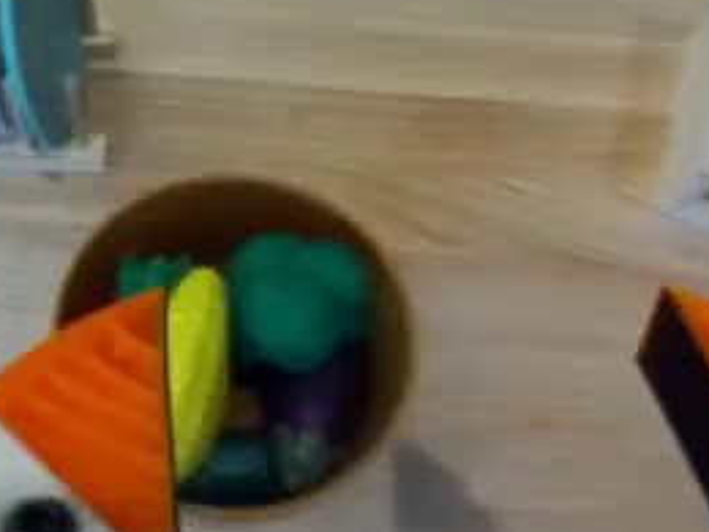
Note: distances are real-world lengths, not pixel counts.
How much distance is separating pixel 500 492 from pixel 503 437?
0.084 ft

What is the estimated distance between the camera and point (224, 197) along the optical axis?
0.404m

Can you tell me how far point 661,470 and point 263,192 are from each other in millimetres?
232

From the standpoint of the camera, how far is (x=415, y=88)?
54.7cm

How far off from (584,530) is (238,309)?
0.661 ft

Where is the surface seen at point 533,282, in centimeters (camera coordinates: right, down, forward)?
(8.6, 0.8, 51.4)

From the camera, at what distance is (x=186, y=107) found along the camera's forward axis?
1.705 feet

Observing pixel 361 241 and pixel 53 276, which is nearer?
pixel 361 241

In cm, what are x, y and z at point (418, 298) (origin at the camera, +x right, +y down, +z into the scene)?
(3.0, 1.6, 50.1)

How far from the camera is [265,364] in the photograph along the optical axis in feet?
1.366

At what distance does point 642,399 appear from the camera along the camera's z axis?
501mm

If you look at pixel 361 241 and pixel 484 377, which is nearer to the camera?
pixel 361 241

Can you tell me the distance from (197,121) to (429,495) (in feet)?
0.725

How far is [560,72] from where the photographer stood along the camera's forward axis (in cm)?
56.5

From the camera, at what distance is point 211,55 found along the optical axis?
0.534 m

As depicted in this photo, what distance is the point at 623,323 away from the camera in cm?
51.4

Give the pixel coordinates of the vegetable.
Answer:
[200,364]

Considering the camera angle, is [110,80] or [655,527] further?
[110,80]
